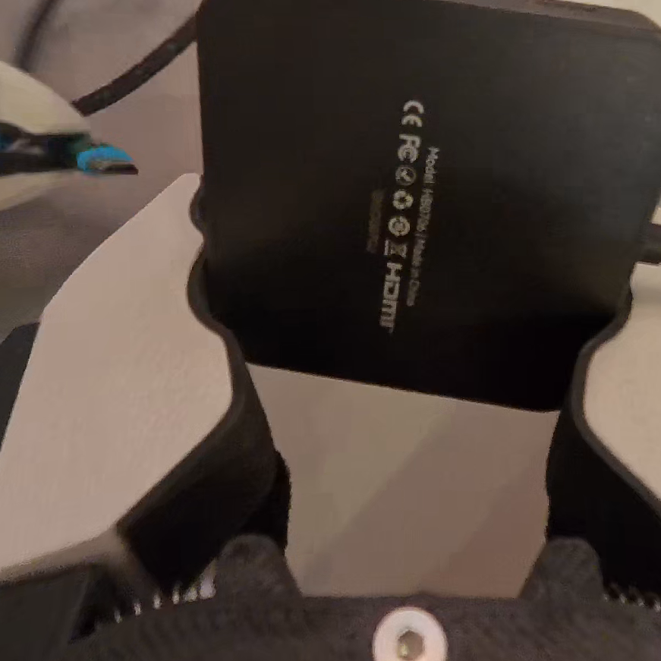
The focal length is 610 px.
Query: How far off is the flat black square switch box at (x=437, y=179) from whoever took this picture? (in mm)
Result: The flat black square switch box at (x=437, y=179) sits about 76 millimeters away.
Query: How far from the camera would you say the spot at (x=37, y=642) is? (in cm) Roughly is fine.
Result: About 6 centimeters from the camera.
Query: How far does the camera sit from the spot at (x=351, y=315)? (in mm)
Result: That's 92 millimeters.
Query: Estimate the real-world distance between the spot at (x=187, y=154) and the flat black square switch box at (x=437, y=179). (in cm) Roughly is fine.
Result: Roughly 23 centimeters.
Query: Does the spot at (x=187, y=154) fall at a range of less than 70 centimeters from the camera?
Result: Yep
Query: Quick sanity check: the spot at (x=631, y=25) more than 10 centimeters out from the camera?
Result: Nope
